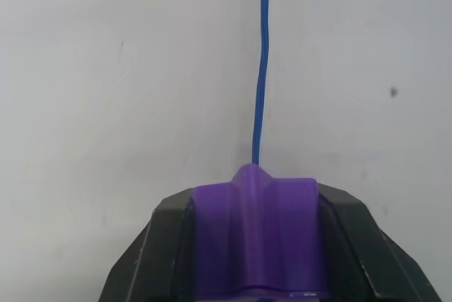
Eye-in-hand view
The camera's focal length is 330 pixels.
- For a two-finger grasp, how wide is the purple block located at <256, 237>?
- It measures about 1.2 inches.
